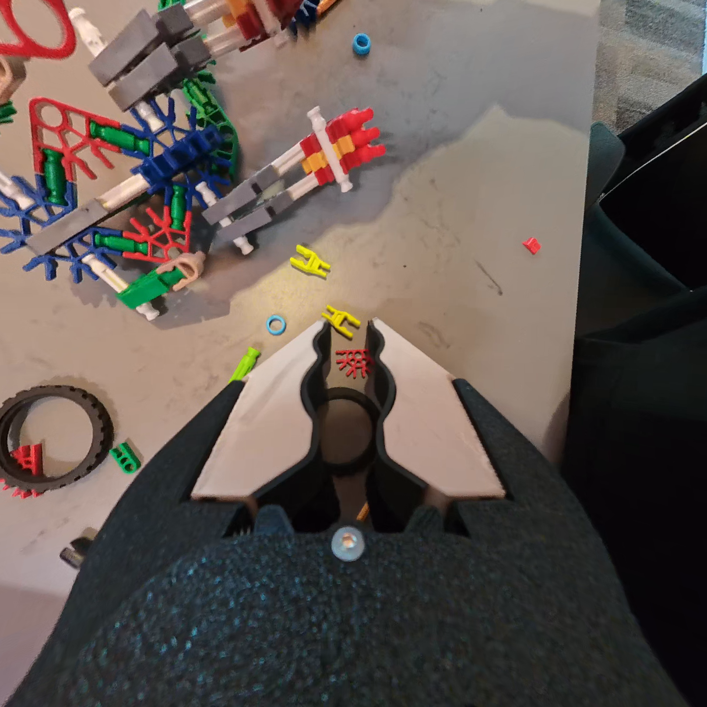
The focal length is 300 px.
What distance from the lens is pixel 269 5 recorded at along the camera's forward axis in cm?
10.5

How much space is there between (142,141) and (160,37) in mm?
33

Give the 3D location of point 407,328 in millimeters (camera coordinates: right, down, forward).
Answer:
(29, -14, 160)

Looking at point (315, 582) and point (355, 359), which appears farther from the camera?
point (355, 359)

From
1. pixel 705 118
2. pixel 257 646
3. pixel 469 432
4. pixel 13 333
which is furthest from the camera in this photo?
pixel 705 118

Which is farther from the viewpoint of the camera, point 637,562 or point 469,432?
point 637,562

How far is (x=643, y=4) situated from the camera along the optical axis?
1384 mm

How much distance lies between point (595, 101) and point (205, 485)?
2.035 meters

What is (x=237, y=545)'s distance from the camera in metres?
0.051

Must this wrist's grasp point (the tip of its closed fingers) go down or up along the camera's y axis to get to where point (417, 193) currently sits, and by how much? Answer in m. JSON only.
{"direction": "up", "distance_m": 0.073}

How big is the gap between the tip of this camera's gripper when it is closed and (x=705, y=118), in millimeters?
764

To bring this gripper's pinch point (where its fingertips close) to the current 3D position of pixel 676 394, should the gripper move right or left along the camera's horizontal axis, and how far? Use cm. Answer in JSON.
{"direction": "right", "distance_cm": 15.8}

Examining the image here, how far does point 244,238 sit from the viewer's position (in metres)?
0.141

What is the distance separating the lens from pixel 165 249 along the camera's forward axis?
128 mm

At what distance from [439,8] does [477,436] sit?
23.9 cm

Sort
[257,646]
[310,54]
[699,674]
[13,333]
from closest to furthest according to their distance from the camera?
[257,646] → [699,674] → [13,333] → [310,54]

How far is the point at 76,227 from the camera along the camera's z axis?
11.2 centimetres

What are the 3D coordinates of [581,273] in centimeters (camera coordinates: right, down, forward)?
(52.8, -18.6, 68.5)

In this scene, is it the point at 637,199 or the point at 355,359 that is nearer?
the point at 355,359

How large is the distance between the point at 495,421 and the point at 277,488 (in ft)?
0.190

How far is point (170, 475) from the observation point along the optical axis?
67 mm

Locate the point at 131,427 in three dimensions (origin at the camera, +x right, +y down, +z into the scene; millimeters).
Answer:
(-104, 35, 140)

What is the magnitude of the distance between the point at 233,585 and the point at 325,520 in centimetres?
11.3

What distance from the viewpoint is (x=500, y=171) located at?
0.171m

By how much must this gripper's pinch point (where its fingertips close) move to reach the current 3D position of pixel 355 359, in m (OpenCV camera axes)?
(0.001, 0.019, 0.001)

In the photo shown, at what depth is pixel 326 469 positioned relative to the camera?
14.9 centimetres

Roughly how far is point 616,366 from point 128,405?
25.9 centimetres
